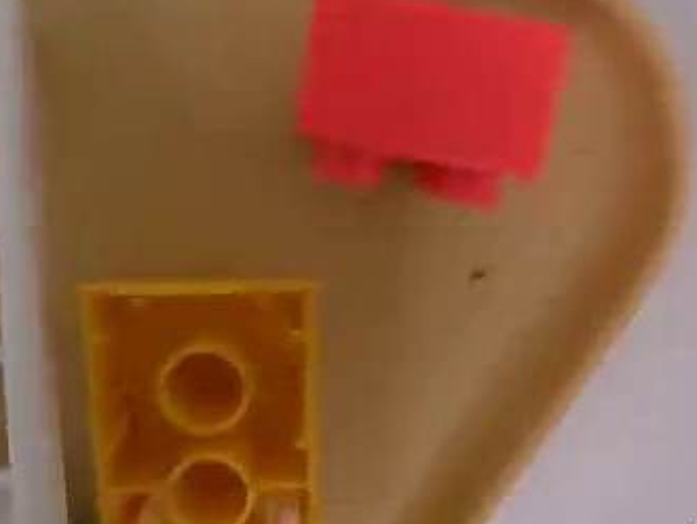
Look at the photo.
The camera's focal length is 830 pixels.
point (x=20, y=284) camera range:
112 mm
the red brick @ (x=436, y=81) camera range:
104 mm
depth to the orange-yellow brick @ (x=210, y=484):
124 mm
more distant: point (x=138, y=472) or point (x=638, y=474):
point (x=638, y=474)
